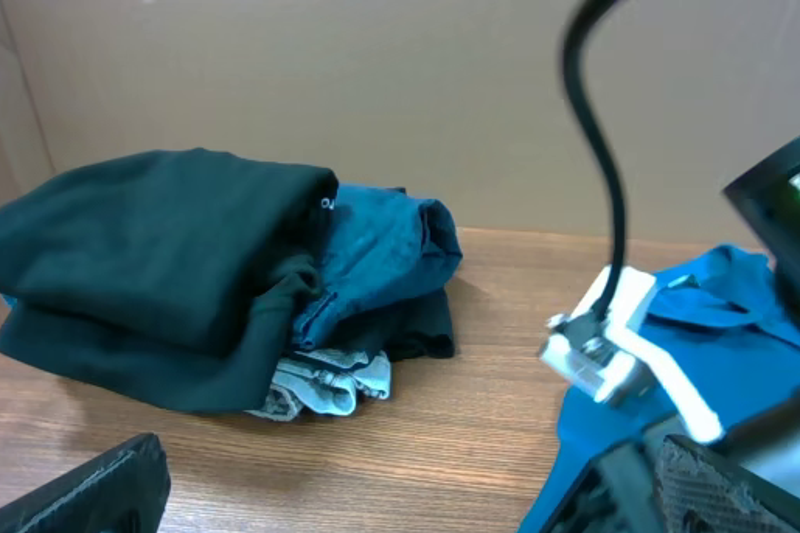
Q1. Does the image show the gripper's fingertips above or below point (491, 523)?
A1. above

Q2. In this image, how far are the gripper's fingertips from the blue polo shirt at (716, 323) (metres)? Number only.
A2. 0.411

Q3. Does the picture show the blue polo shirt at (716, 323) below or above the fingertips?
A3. above

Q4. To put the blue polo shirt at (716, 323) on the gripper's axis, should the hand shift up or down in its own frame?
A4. down

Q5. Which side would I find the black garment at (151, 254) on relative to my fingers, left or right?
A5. left

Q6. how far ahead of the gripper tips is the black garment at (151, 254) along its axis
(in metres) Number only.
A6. 0.211

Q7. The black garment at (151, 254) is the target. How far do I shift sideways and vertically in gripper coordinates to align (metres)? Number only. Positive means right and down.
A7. (-0.161, 0.048)

